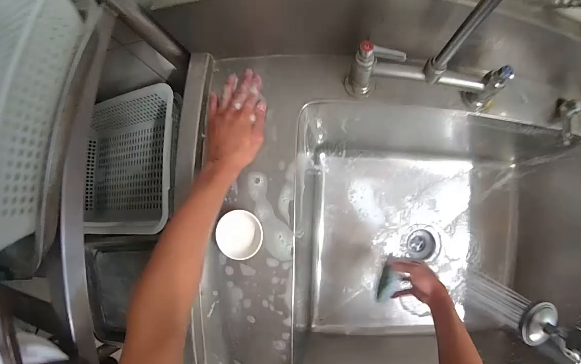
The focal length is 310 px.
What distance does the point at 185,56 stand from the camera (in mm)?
497

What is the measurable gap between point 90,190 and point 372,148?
31.05 inches

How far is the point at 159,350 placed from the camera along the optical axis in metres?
0.241

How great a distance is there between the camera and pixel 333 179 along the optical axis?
0.842 m

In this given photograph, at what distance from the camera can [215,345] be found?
1.552 feet

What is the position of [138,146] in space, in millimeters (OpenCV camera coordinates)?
(-384, -95, 712)

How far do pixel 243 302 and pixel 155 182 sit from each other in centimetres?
39.3

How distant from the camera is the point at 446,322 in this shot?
17.95 inches

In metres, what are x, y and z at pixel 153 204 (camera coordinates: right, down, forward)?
(-0.336, 0.048, 0.707)

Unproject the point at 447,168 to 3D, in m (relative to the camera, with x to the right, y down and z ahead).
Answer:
(0.448, -0.047, 0.810)

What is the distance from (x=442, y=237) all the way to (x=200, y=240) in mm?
693

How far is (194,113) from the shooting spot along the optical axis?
0.486m

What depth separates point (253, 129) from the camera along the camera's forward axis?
1.556 ft

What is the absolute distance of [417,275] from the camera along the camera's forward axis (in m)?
0.561

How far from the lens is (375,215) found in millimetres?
813

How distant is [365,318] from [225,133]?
631mm
